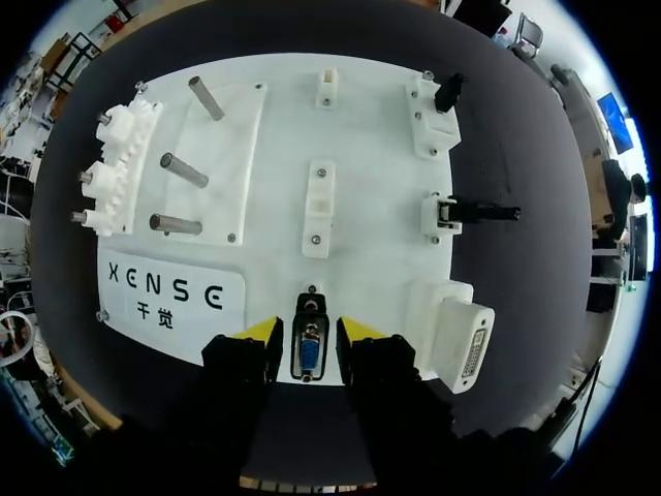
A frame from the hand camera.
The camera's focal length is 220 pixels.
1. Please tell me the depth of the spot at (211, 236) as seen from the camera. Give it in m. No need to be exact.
Depth: 0.12m.
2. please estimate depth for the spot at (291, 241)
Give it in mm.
Somewhere near 130mm.
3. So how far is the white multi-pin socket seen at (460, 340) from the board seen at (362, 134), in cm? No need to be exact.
I get 13cm.
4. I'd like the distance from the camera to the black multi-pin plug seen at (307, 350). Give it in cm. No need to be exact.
About 8cm.
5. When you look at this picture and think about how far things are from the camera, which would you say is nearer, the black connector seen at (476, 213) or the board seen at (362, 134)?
Looks like the black connector.
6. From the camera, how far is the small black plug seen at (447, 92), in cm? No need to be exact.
Depth: 9cm.
